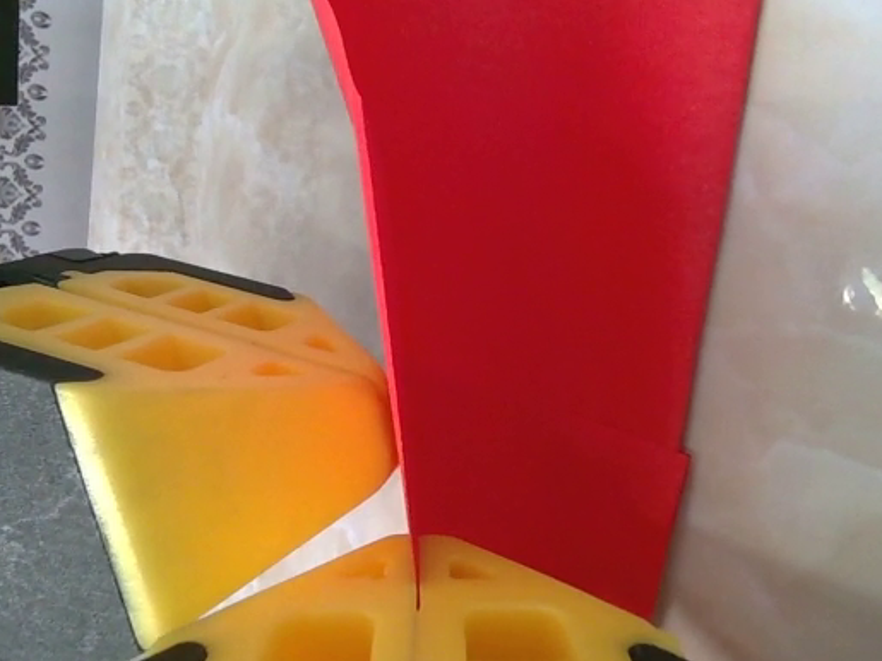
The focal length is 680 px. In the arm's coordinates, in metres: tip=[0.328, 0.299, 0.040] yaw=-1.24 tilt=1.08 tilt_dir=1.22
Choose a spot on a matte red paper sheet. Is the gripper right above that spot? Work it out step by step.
Matte red paper sheet: at (542, 52)
Where the gripper would land: (423, 569)
Gap right in the image ≈ 0.015 m
Gap up in the image ≈ 0.073 m
Image right, in the arm's axes = (cos(yaw), sin(yaw)) = (cos(-1.24), sin(-1.24)) = (0.325, -0.946)
Image up, in the arm's axes = (-sin(yaw), cos(yaw)) = (0.946, 0.325)
Move = gap right × image right + gap up × image up = 0.015 × (0.325, -0.946) + 0.073 × (0.946, 0.325) = (0.074, 0.010) m
Goal = tip + move = (0.328, 0.299) + (0.074, 0.010) = (0.402, 0.309) m
Distance to move = √(0.074² + 0.010²) = 0.075 m
Lined up (within 0.02 m)? 0.075 ≥ 0.02, so no
